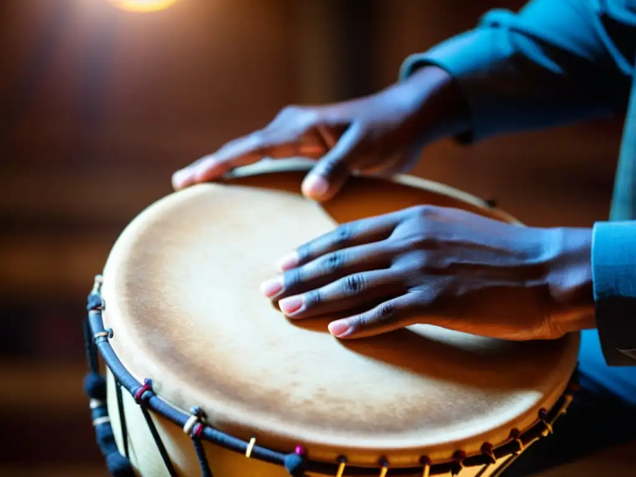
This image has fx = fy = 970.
How far is the drum head at (299,362) from me, looking through this camera? Use a full sentence. From where the picture was taken, the drum head at (299,362) is about 60.8 centimetres away.
how big is the drum head at (299,362) lengthwise
Use a full sentence. At full length, the drum head at (299,362) measures close to 29.0 centimetres.
